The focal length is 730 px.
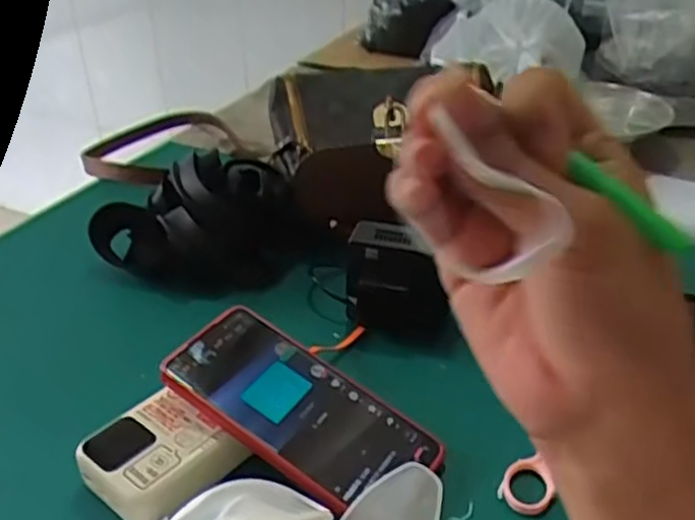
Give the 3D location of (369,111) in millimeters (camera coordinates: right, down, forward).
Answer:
(21, -145, 709)

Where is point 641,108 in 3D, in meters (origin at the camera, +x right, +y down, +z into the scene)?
(0.325, -0.168, 0.801)

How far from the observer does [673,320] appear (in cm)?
20.4

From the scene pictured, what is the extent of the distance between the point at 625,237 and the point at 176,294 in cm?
45.8

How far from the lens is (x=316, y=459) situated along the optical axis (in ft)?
1.366

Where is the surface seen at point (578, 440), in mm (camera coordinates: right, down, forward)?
(70, 55, 219)

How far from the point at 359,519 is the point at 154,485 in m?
0.112

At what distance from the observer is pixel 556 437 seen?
8.85 inches

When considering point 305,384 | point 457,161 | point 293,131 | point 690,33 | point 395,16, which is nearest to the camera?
point 457,161

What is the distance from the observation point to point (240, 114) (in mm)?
959

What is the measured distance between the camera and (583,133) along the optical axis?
236 mm

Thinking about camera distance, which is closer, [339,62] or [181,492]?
[181,492]

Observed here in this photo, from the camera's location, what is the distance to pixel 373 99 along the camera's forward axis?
70.8cm

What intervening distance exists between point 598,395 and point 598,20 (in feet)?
2.652

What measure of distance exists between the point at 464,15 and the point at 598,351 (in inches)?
32.57

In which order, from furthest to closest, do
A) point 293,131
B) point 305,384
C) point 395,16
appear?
point 395,16 > point 293,131 > point 305,384

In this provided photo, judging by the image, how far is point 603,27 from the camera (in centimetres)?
92.9

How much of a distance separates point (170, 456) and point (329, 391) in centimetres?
10.3

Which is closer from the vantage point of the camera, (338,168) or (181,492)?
(181,492)

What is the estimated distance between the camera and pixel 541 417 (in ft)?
0.737

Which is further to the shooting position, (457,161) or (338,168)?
(338,168)

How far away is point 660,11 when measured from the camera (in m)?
0.800

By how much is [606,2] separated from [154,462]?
2.385 ft
